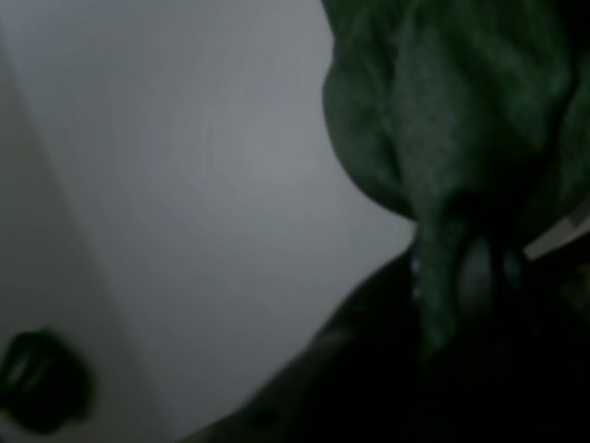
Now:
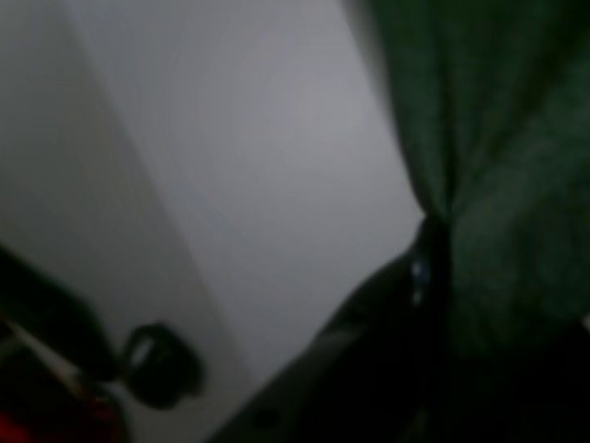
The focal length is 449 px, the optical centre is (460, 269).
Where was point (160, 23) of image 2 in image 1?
[52, 6]
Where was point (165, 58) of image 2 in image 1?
[55, 39]
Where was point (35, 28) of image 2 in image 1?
out of view
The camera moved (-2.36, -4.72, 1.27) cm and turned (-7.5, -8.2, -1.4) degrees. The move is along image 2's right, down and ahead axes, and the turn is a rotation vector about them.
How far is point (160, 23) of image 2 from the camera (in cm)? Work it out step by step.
Same point in image 1: (52, 6)
Lens distortion: too large to triangulate
Estimated depth ≈ 21.8 cm
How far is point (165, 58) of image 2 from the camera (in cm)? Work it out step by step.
Same point in image 1: (55, 39)
Lens distortion: too large to triangulate
Estimated depth ≈ 22.6 cm
